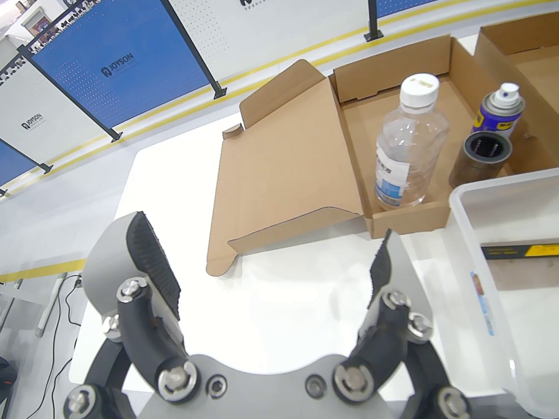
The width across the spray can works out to 4.5 cm.
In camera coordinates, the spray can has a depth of 25.0 cm.
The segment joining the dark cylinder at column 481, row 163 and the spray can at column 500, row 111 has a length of 6.3 cm.
